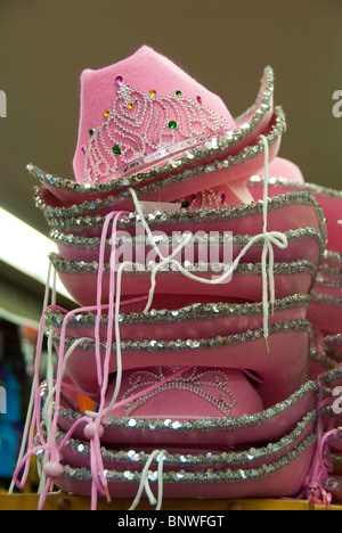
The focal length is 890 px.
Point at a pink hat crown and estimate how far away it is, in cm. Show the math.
Pixel: (141, 116)
Edges: (78, 139), (211, 92)
Span in pixels = sqrt((211 - 78)^2 + (139 - 92)^2) = 141 px
Actual span ≈ 16.4 cm
Distance from the camera = focal length * actual span / span in pixels = 890 * 16.4 / 141 = 103.5 cm
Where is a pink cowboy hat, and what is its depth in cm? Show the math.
Pixel: (201, 468)
Edges: (57, 480), (310, 464)
Span in pixels = sqrt((310 - 57)^2 + (480 - 464)^2) = 254 px
Actual span ≈ 26.4 cm
Distance from the camera = focal length * actual span / span in pixels = 890 * 26.4 / 254 = 92.5 cm
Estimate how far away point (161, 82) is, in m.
1.037
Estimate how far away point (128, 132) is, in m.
1.019
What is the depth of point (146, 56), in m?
1.055
